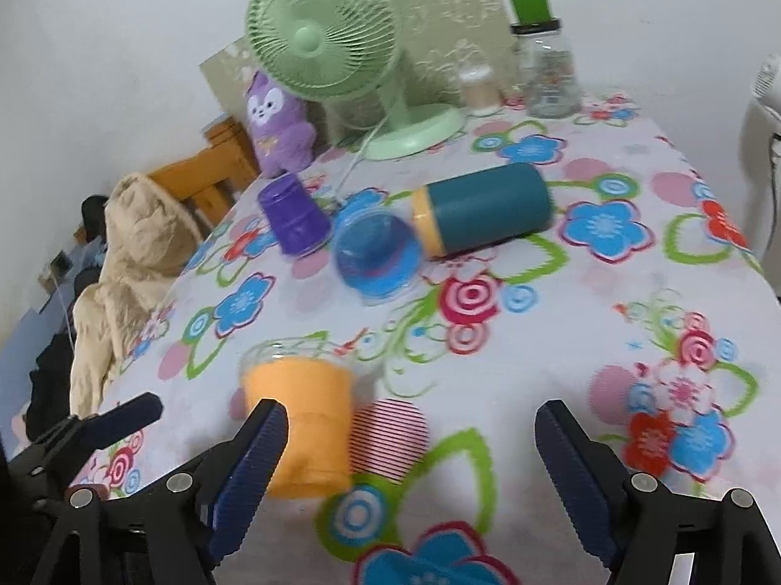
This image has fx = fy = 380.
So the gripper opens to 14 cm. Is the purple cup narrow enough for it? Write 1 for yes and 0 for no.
1
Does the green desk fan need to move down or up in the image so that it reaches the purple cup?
Down
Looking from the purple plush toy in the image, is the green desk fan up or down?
Up
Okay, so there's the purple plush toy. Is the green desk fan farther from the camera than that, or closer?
Closer
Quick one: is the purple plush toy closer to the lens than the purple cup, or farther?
Farther
